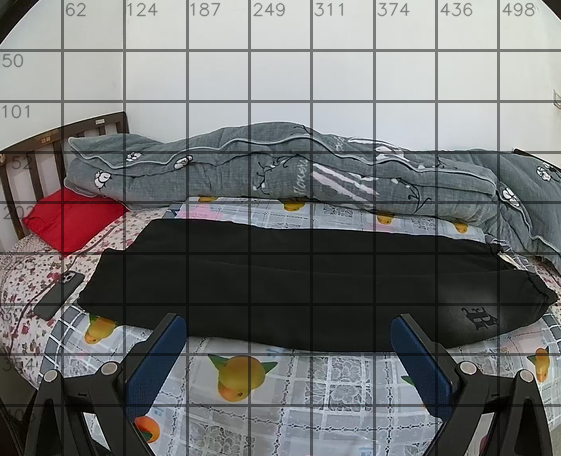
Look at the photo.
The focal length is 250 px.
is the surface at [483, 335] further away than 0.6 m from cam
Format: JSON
{"value": false}
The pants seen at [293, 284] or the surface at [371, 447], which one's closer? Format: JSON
{"value": "surface at [371, 447]"}
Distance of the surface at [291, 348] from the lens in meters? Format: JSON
{"value_m": 0.285}
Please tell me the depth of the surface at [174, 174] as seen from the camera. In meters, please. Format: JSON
{"value_m": 0.681}
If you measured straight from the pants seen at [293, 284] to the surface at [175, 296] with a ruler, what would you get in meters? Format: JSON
{"value_m": 0.186}
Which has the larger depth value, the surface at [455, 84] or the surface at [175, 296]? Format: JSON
{"value": "surface at [455, 84]"}
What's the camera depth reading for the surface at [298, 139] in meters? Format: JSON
{"value_m": 0.642}
